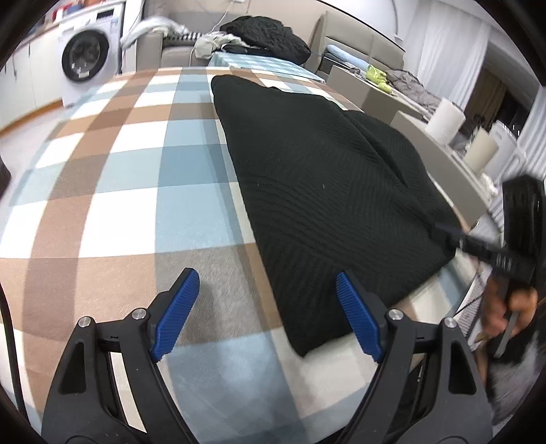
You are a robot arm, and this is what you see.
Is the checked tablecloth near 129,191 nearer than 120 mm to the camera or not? No.
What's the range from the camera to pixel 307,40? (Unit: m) 2.163
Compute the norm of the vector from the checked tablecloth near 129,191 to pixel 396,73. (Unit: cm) 334.6
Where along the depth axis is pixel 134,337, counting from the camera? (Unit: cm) 6.4
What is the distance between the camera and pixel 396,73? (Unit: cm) 201.7
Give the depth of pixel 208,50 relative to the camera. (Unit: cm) 120.7
